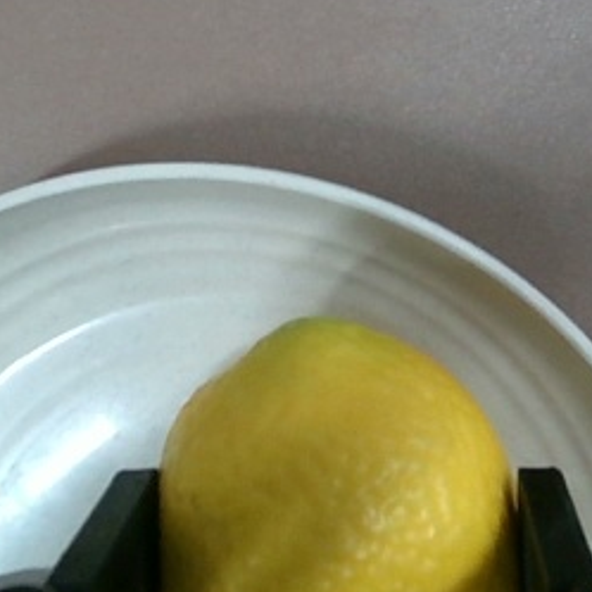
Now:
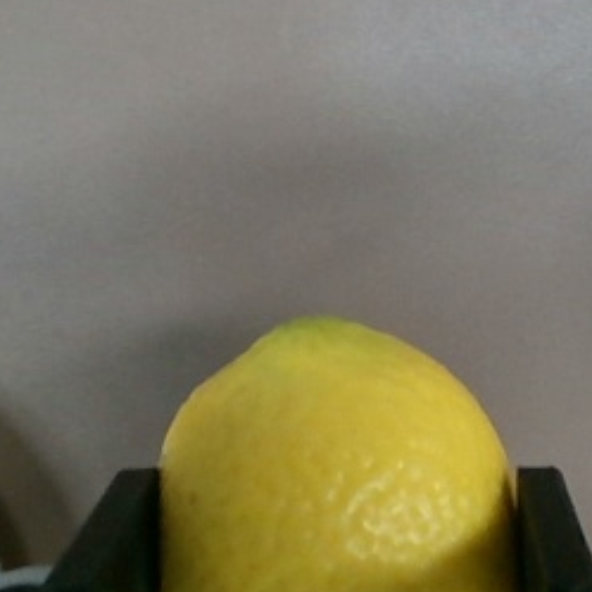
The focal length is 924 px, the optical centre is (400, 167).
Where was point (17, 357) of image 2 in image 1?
[505, 62]
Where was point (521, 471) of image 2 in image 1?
on the gripper
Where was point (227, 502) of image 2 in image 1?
moved
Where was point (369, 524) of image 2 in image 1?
moved
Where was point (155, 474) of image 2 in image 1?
on the gripper
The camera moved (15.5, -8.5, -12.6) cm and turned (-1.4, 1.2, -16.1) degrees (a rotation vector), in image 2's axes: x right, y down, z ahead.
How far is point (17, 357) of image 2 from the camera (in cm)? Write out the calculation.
Same point in image 1: (505, 62)
Lens distortion: small
With the camera's turn undone = (505, 62) rotated by (1.4, -1.2, 16.1) degrees = (514, 70)
Shift in x = 514 - 17 = 497 px
Pixels from centre = 514 - 400 = 114 px
Depth = (focal length × move right - pixels from centre × move ahead) / shift = (924 × 15.5 - 114 × (-12.6)) / 497 = (14322 - (-1436.4)) / 497 = 15758.4 / 497 = 31.7 cm
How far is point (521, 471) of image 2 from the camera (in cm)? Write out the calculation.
Same point in image 1: it moves with the camera, so can't triangulate
Depth by eye ≈ 15.3 cm
